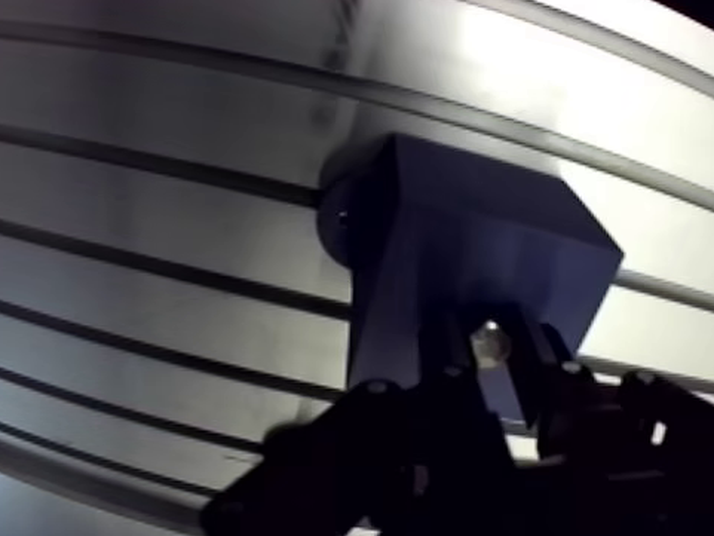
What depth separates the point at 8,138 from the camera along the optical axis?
23.5 cm

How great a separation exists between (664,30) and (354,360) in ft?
0.603

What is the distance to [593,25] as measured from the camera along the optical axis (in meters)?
0.207

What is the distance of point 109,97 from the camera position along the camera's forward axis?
0.729 ft

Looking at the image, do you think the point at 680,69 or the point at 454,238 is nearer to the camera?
the point at 454,238

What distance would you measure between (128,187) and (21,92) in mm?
72

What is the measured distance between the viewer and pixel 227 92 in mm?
221

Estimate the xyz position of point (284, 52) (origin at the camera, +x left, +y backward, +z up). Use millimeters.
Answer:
(29, -213, 85)

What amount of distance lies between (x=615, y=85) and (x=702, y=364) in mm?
165

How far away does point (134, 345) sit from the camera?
28.3 cm

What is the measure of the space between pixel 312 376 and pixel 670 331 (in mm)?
185

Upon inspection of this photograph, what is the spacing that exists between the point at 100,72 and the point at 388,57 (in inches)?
4.83

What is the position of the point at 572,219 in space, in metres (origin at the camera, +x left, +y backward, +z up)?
(-0.072, -0.182, 0.017)

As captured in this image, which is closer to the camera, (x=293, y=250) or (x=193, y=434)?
(x=293, y=250)

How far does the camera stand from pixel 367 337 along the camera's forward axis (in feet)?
0.593

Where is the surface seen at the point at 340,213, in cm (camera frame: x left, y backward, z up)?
(0.7, -23.3, 2.2)

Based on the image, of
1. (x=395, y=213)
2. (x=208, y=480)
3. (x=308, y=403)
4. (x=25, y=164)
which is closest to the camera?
(x=395, y=213)

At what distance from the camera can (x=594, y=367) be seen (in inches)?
10.88

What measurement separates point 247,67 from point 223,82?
0.039ft

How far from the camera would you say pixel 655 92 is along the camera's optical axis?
8.28 inches

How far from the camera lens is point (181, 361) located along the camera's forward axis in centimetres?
28.3

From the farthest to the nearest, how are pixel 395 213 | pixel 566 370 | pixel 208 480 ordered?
1. pixel 208 480
2. pixel 395 213
3. pixel 566 370

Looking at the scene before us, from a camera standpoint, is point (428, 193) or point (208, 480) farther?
point (208, 480)
